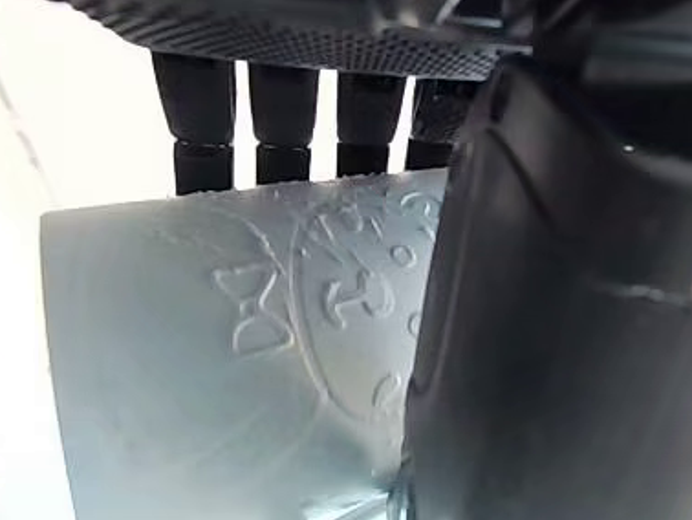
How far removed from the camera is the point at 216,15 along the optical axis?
0.214ft

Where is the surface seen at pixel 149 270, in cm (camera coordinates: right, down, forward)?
(-3.4, 0.2, 9.9)

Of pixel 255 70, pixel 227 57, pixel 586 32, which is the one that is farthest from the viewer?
pixel 255 70

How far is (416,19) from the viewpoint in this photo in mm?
59

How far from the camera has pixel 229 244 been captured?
0.104 metres

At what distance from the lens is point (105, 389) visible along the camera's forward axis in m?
0.093

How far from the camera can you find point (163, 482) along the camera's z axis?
0.093 meters

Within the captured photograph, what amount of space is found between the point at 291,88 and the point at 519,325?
3.54 inches

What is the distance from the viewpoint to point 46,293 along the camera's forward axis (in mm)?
95

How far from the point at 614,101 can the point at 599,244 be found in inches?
0.54

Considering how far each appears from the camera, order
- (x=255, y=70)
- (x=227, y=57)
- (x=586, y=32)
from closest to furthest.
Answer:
1. (x=586, y=32)
2. (x=227, y=57)
3. (x=255, y=70)

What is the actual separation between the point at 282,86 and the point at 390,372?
0.071m

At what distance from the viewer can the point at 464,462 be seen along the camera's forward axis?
0.069m

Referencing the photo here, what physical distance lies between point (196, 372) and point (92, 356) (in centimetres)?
1.7

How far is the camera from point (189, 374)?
0.313 ft

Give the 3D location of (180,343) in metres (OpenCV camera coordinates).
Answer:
(-0.028, 0.014, 0.096)

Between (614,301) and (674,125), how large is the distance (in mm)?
17

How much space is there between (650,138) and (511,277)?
0.020m

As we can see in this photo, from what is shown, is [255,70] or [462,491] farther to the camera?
[255,70]

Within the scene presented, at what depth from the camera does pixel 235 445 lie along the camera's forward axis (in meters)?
0.095

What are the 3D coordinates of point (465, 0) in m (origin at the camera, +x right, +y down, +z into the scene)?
(0.013, -0.029, 0.059)

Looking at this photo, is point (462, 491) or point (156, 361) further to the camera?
point (156, 361)

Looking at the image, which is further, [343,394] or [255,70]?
[255,70]
